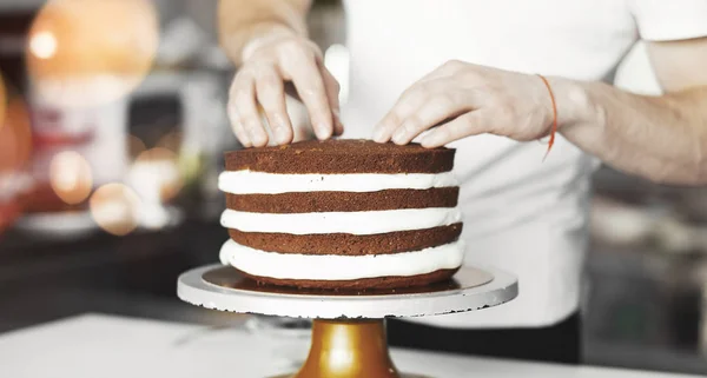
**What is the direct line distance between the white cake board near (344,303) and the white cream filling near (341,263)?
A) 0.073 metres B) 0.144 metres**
A

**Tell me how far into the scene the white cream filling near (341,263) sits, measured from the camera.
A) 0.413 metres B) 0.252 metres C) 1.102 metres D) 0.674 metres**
C

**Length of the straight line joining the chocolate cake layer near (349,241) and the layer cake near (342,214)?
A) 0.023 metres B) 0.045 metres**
A

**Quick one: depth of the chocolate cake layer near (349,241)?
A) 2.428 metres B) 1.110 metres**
B

